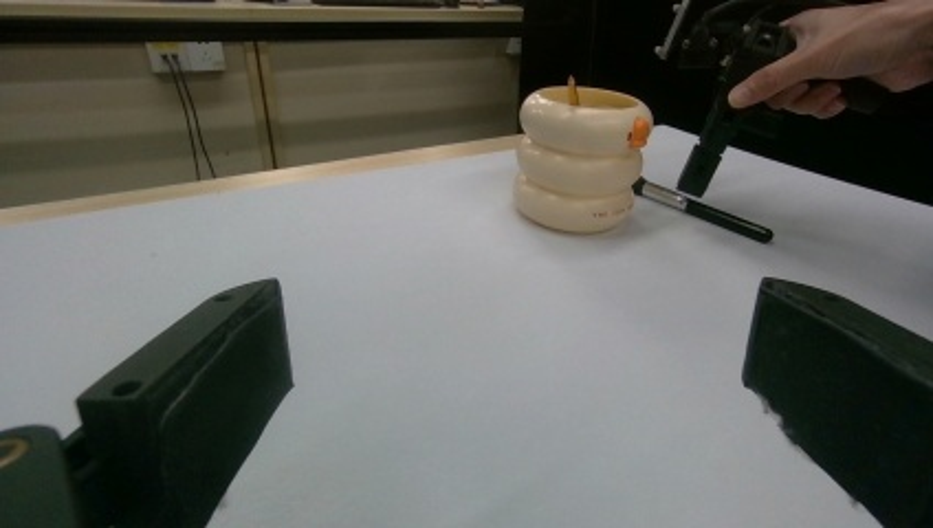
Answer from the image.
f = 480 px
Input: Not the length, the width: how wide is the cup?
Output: 9.4 cm.
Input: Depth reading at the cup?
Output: 35.4 cm.
